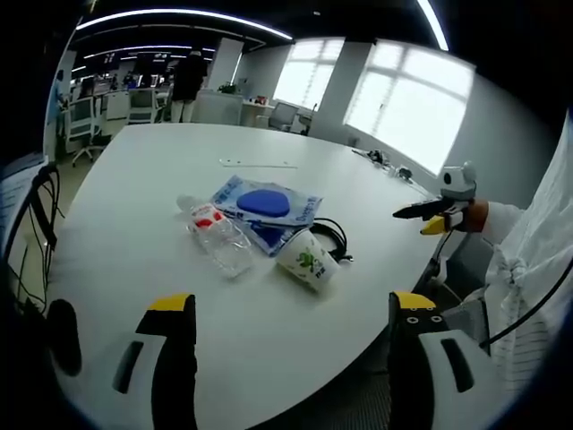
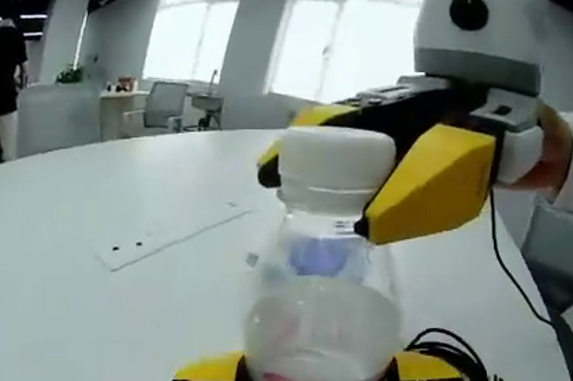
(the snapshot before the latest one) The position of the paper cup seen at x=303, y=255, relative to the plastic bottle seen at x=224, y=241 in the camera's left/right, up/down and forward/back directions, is 11 cm right, 2 cm down and 1 cm forward.
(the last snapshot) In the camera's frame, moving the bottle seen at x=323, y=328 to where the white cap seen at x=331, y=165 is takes 0 cm right, 4 cm up and 1 cm back.
